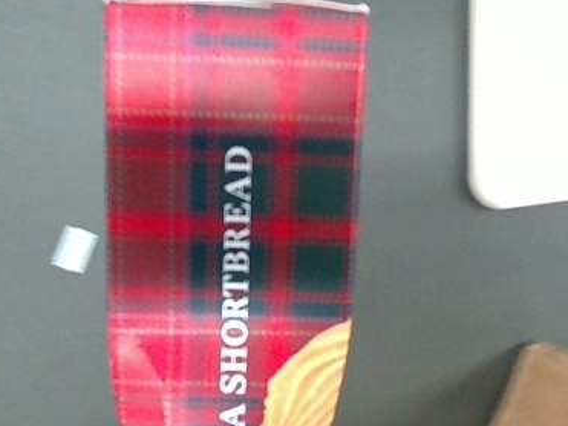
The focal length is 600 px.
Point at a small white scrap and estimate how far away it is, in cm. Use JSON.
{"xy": [75, 249], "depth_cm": 51.1}
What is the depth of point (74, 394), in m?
0.553
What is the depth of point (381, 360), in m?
0.589
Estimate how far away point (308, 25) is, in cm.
8.3
